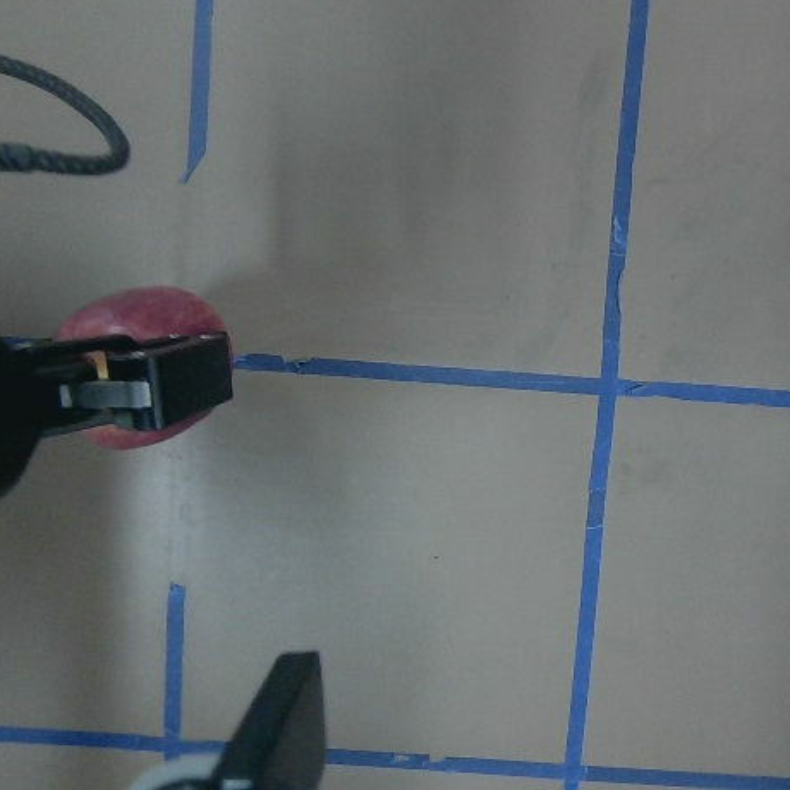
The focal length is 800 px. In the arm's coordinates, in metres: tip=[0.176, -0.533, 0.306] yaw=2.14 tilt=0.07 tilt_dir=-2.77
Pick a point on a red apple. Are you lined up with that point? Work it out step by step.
Red apple: at (148, 313)
Going straight down, the gripper lands at: (519, 462)
Error right in the image ≈ -0.180 m
Error up in the image ≈ 0.086 m
Image right, in the arm's axes = (cos(yaw), sin(yaw)) = (cos(2.14), sin(2.14)) = (-0.539, 0.842)
Image up, in the arm's axes = (-sin(yaw), cos(yaw)) = (-0.842, -0.539)
Move = error right × image right + error up × image up = -0.180 × (-0.539, 0.842) + 0.086 × (-0.842, -0.539) = (0.025, -0.198) m
Target = tip + move = (0.176, -0.533) + (0.025, -0.198) = (0.201, -0.731) m
Length of the move = √(0.025² + (-0.198)²) = 0.200 m
Lined up (within 0.02 m)? 0.200 ≥ 0.02, so no
